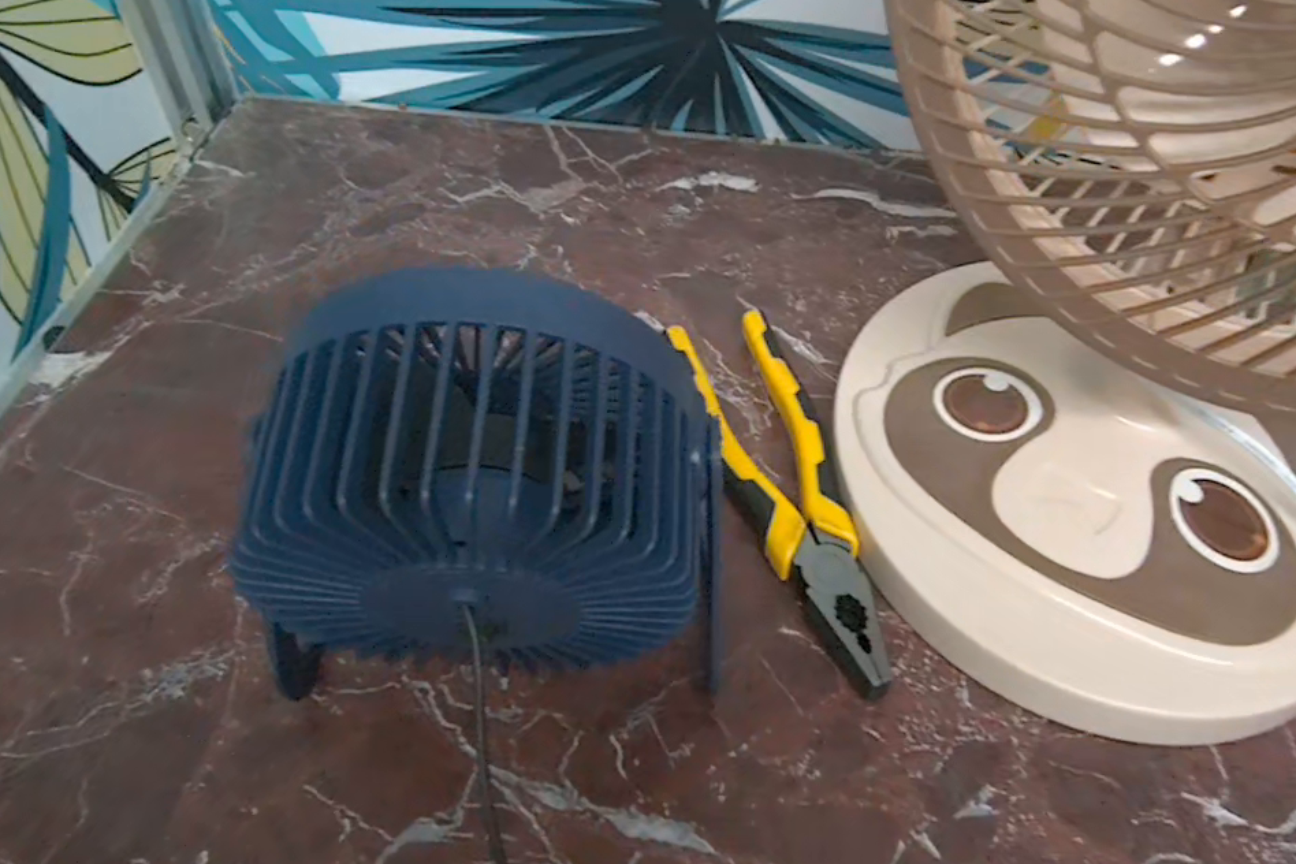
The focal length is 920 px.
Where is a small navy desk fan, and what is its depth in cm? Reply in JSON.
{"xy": [487, 450], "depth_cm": 22.8}
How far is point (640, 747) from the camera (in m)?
0.307
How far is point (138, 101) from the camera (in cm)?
54.6
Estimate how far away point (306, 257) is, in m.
0.455
